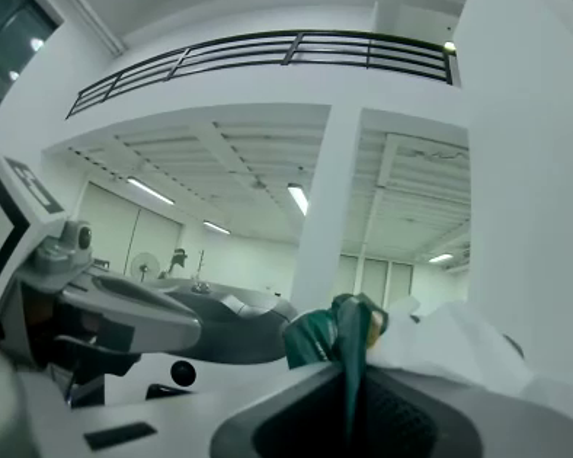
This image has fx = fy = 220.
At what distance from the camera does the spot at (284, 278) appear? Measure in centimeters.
approx. 530.5 cm
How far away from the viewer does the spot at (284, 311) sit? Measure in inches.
approx. 23.3 in
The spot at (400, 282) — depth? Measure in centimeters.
approx. 491.8 cm
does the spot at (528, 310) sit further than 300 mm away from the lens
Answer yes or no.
yes
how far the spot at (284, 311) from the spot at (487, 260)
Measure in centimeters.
approx. 98.5 cm
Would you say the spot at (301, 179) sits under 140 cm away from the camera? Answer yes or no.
no
